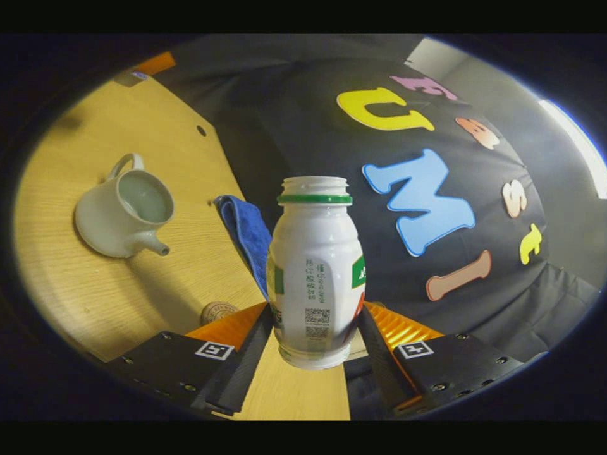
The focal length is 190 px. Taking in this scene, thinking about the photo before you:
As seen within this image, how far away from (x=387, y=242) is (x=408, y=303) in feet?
0.897

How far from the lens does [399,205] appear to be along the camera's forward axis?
522 mm

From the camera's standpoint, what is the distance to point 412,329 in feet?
0.272

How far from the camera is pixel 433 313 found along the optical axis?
0.534 metres

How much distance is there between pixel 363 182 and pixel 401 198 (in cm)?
13.0

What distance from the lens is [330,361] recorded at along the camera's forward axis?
107mm

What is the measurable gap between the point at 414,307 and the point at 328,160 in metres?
0.636

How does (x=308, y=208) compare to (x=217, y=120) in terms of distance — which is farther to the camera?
(x=217, y=120)

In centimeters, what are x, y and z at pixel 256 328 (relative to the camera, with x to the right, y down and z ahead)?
(-2.8, 6.7, 9.5)

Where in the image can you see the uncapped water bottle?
(316, 271)

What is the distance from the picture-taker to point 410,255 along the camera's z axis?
1.740ft

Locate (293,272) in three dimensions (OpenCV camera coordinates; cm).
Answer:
(-0.5, 2.7, 9.8)

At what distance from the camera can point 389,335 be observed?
0.270ft

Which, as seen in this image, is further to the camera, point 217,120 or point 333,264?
point 217,120

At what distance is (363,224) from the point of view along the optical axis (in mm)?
541

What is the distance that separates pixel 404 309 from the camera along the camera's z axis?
21.62 inches

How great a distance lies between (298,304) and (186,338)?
0.067 metres
